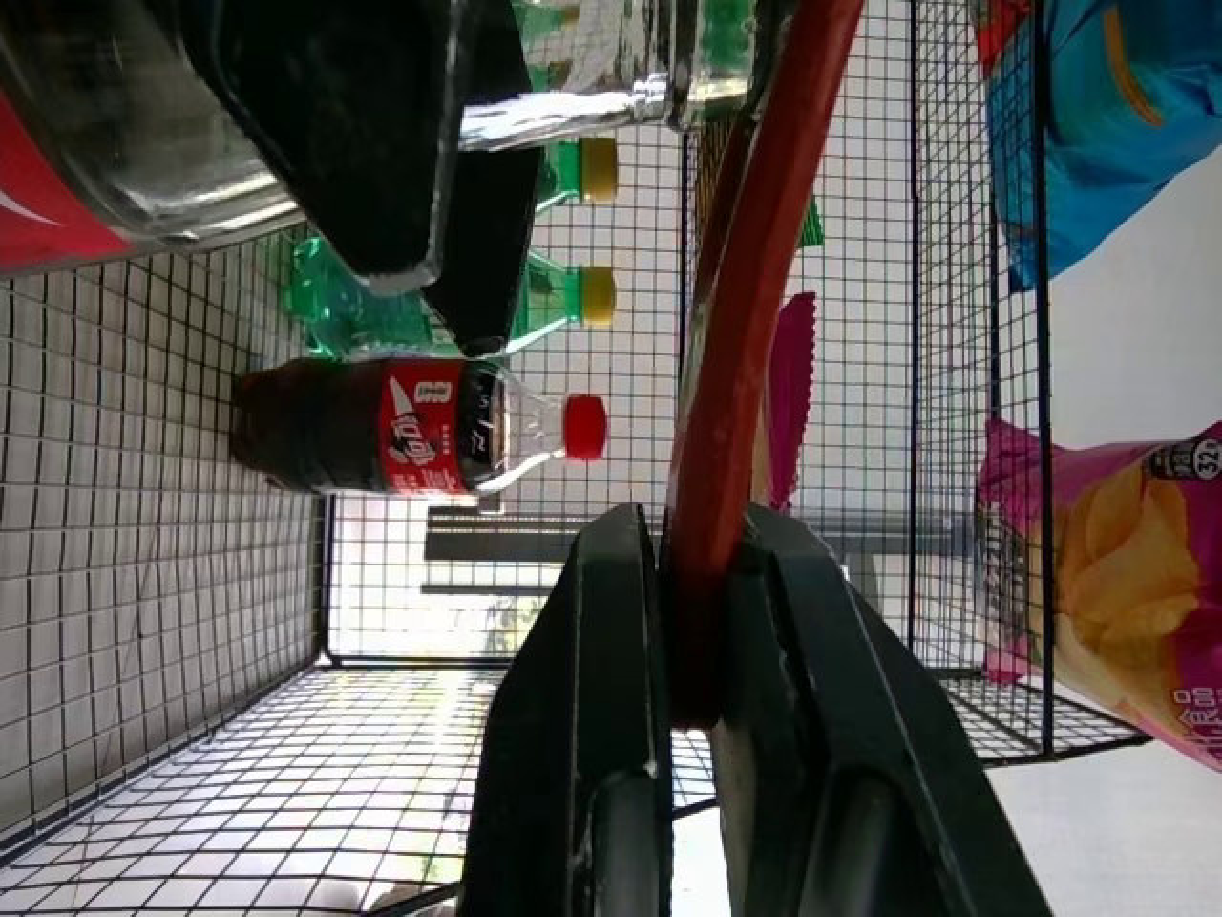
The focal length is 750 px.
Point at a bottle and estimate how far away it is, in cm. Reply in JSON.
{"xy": [405, 425], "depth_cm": 29.5}
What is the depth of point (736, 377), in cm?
7.1
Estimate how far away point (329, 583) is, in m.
0.411
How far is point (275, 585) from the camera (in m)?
0.352
